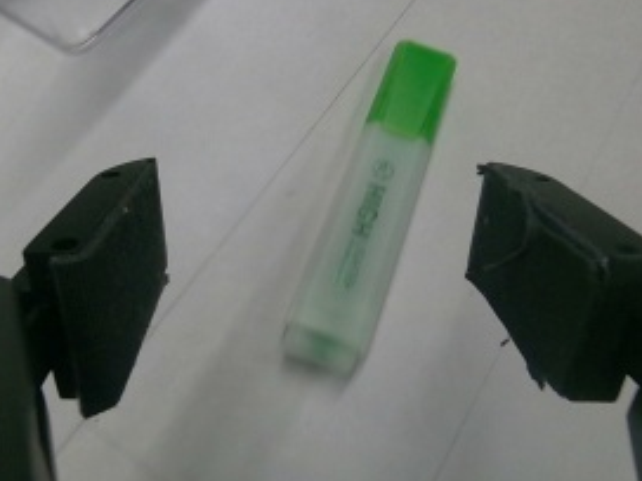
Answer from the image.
Measured from the camera, the highlighter is 16 centimeters away.
